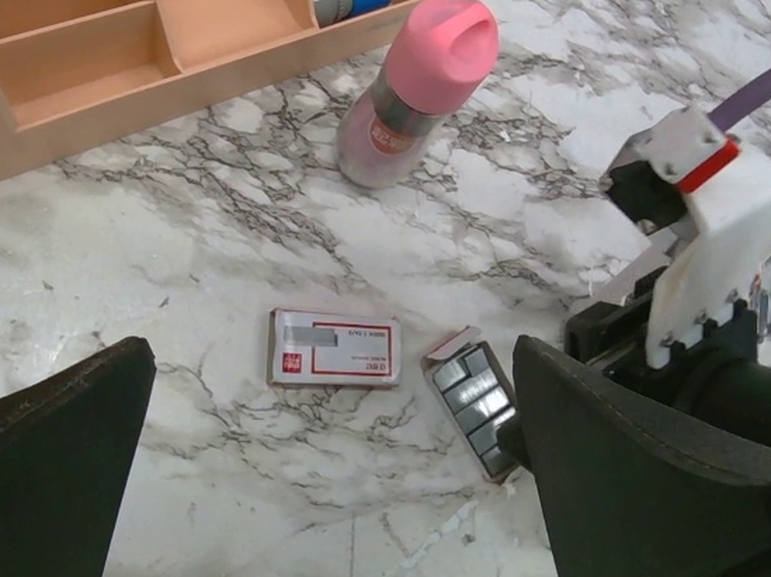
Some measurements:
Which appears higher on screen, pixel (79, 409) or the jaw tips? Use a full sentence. In the image, the jaw tips appear higher than pixel (79, 409).
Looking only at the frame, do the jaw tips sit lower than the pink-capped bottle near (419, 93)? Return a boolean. True.
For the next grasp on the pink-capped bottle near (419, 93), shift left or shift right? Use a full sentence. The pink-capped bottle near (419, 93) is positioned to the gripper's right.
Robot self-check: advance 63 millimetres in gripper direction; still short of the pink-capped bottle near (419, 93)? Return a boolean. true
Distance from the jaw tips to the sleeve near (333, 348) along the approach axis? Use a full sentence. Measured along the approach axis, the fingertips are short of the sleeve near (333, 348) by 9.3 centimetres.
